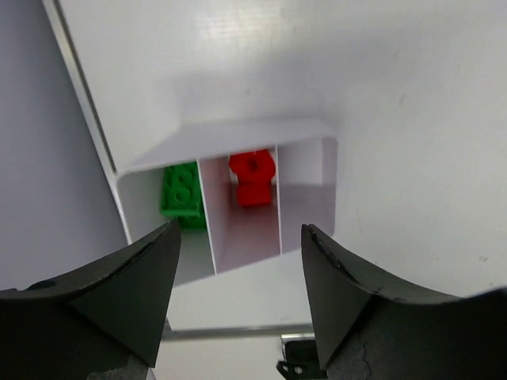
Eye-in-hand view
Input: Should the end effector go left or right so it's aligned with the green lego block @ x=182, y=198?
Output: left
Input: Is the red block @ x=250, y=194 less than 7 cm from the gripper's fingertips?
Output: No
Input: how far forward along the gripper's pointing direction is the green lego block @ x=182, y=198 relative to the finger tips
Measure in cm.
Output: 7.8
